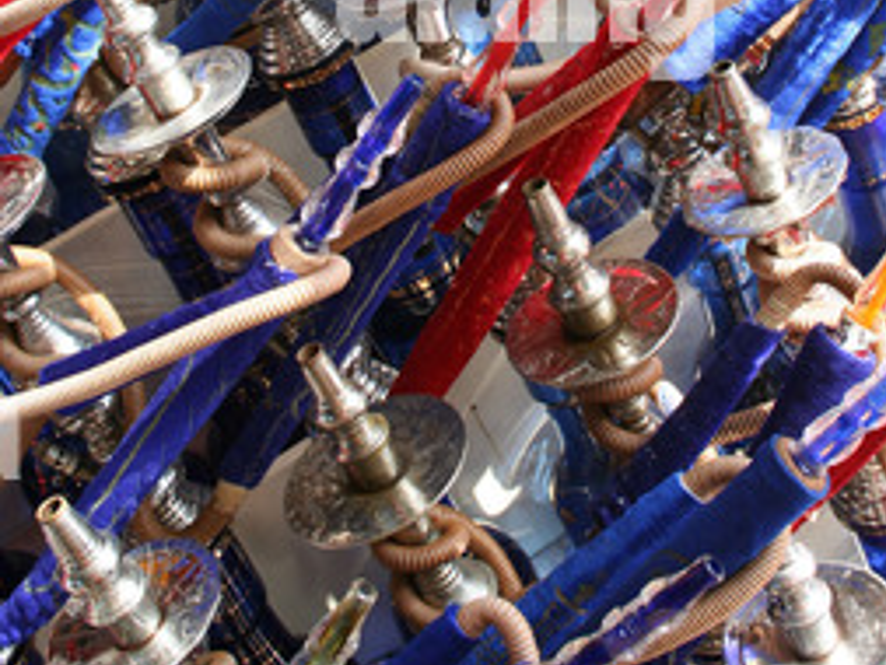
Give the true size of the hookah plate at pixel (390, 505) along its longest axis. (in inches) 4.9 in
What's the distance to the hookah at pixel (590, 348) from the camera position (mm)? 1738 mm
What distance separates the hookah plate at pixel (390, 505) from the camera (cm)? 165.1 cm
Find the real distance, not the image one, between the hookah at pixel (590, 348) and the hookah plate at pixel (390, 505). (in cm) 17.8 cm
